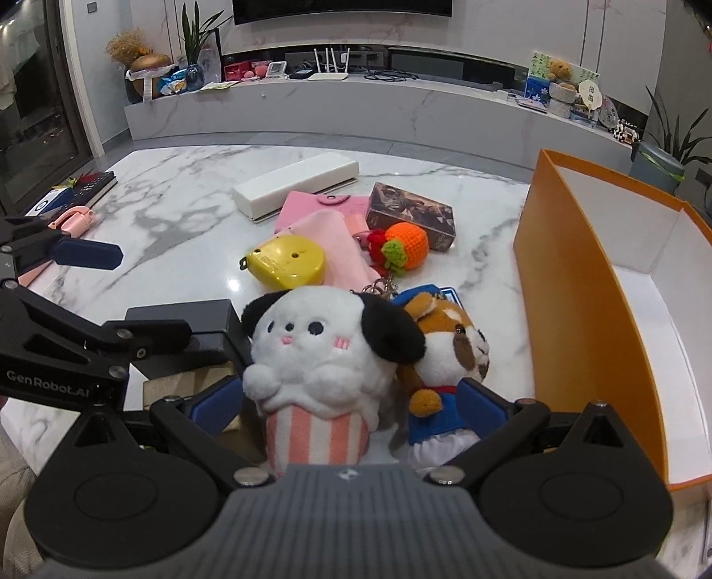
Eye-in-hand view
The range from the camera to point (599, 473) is 49 mm.
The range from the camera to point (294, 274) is 238 mm.
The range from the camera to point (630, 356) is 115 mm.
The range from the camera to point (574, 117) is 1306 mm.
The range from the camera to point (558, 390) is 185 mm.
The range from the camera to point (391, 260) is 290 mm.
